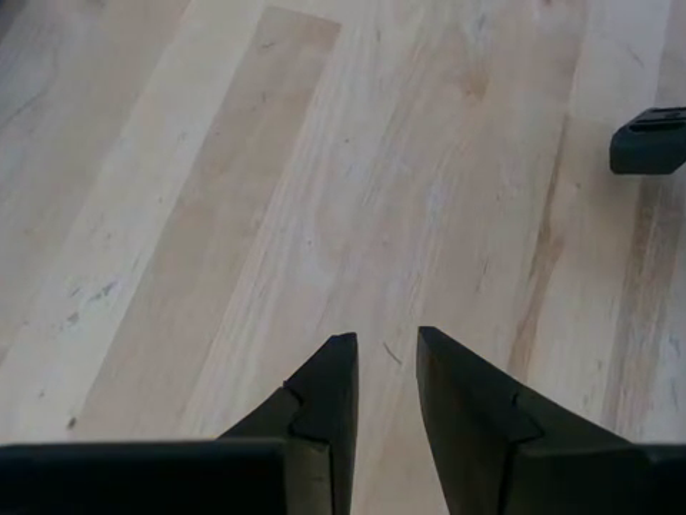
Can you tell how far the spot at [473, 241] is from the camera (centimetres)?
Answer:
Close to 24.1 cm.
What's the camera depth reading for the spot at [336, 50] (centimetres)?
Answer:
27.3 cm.
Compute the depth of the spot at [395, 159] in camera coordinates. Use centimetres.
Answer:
Roughly 25.3 cm from the viewpoint.
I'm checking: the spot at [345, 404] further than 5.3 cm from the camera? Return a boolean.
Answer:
True
